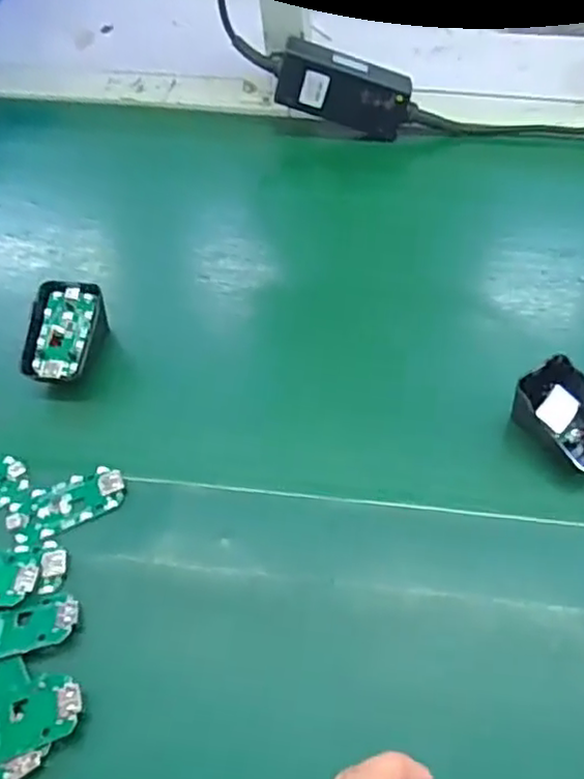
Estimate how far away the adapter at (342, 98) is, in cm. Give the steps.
Edges: (278, 68), (408, 114)
Physical size ≈ 12.2 cm
Size in pixels = √((408 − 278)² + (114 − 68)²) = 138 px
Focal length ≈ 670 px
Depth = focal length × physical size / size in pixels = 670 × 12.2 / 138 = 59.2 cm
